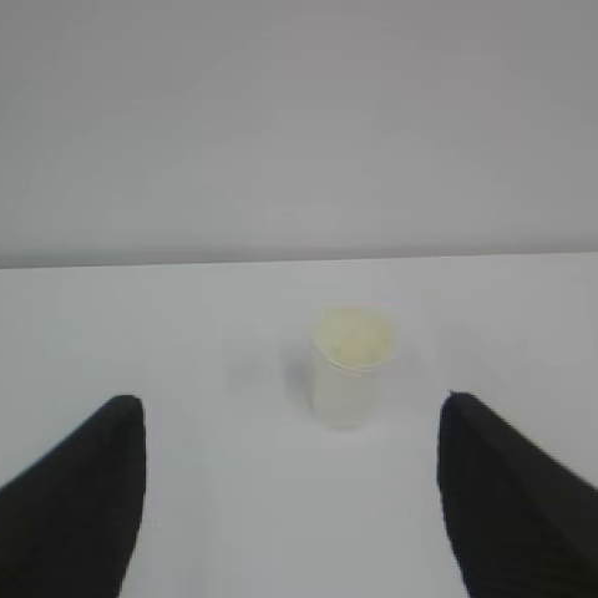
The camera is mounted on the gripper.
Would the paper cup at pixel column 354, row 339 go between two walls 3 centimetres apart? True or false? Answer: False
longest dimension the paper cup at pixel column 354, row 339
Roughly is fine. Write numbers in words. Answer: Ten centimetres
